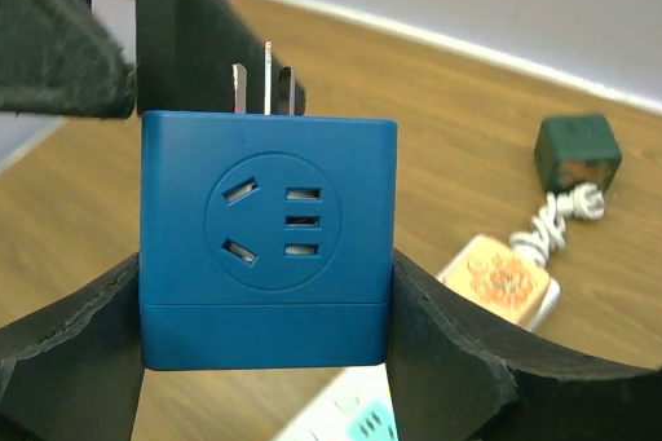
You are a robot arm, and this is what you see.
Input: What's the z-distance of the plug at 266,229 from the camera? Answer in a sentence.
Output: Relative to the camera, the plug at 266,229 sits at a depth of 11.5 cm.
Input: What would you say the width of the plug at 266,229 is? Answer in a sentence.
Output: From the image, the width of the plug at 266,229 is estimated at 5.8 cm.
